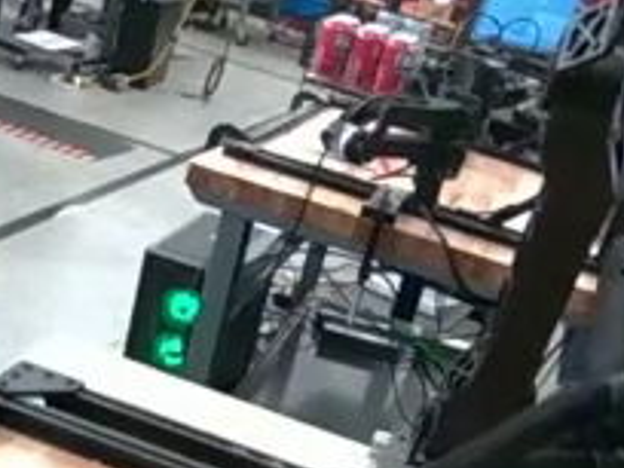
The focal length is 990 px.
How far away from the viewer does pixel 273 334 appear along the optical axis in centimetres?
287.0

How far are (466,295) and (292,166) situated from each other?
430 millimetres

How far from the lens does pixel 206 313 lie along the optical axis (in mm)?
2165

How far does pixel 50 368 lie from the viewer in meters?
0.88

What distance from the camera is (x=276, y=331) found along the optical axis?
2871 mm

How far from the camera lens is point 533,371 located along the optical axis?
61.8cm

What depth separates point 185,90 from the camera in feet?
20.79

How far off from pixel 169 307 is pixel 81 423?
1592 mm

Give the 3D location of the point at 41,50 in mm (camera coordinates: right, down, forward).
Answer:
(-1556, -1039, 5974)

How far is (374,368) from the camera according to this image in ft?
9.56

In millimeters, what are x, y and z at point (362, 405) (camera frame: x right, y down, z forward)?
(143, 485, 2761)

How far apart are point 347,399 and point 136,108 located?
342.4cm

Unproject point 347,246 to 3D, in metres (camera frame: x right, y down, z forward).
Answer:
(0.065, 0.026, 1.810)

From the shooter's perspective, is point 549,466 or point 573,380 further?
point 573,380

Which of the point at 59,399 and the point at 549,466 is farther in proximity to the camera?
the point at 59,399

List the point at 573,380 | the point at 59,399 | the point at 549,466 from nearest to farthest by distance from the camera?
the point at 549,466 → the point at 573,380 → the point at 59,399

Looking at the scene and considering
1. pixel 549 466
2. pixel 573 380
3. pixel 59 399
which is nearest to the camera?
pixel 549 466

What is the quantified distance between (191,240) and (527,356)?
195.0cm

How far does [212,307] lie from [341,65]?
580 mm

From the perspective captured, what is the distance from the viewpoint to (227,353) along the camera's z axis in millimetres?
2371

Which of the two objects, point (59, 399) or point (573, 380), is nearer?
point (573, 380)

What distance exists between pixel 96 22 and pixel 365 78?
14.846 feet

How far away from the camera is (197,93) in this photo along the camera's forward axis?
6.29m
